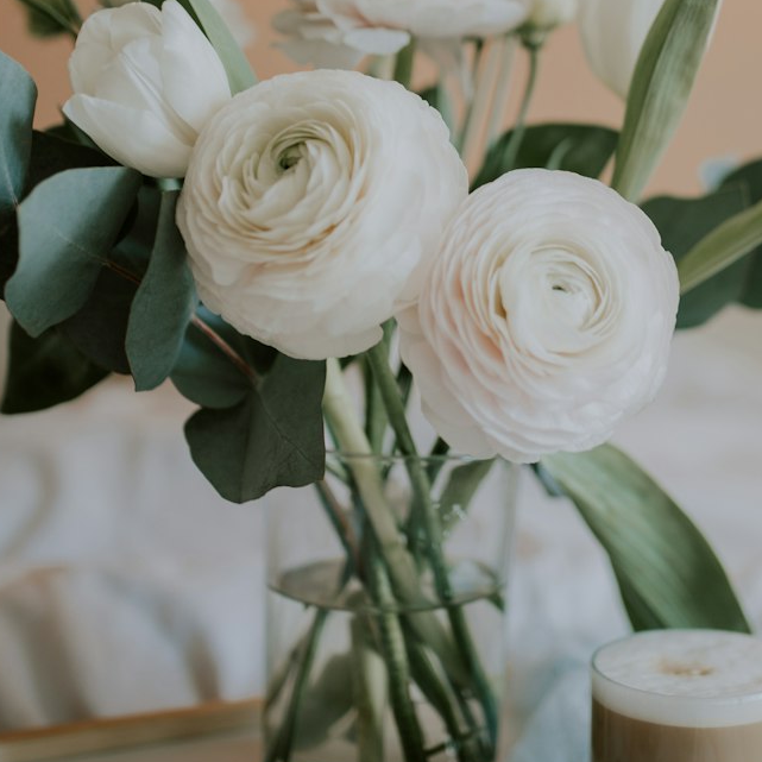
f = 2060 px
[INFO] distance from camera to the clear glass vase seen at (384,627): 78.7 cm
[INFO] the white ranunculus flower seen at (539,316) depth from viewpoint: 63.7 cm
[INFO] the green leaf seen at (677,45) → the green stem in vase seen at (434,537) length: 21.3 cm
